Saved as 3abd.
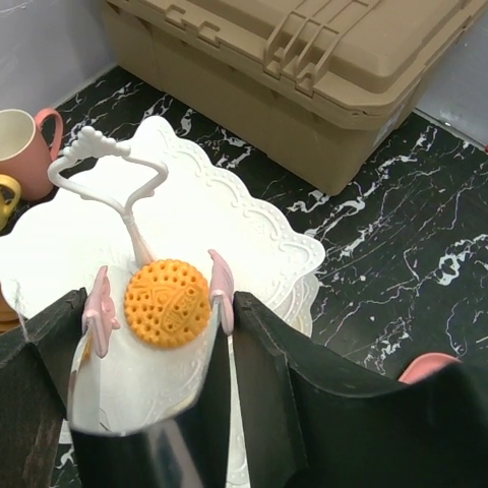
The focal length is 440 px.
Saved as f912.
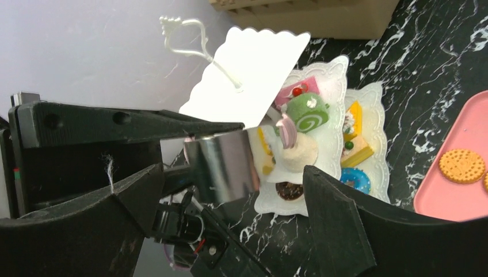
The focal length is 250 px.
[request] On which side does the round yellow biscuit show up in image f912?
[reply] right
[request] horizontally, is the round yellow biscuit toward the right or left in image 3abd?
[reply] left
